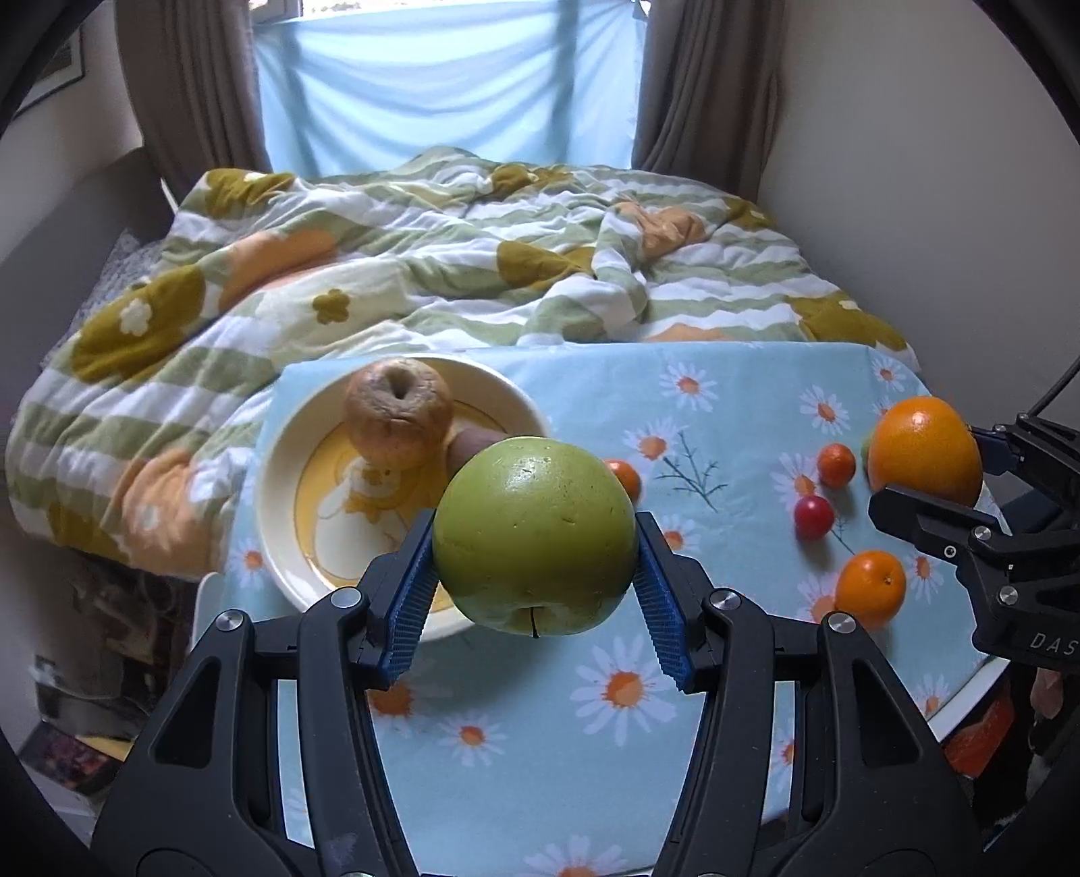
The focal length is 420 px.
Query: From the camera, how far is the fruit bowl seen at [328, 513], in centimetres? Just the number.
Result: 25
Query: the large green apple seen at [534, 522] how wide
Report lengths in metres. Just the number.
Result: 0.05
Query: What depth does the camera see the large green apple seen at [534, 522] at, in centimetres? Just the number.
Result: 9
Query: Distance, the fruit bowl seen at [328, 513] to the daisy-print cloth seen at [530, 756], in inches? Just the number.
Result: 8
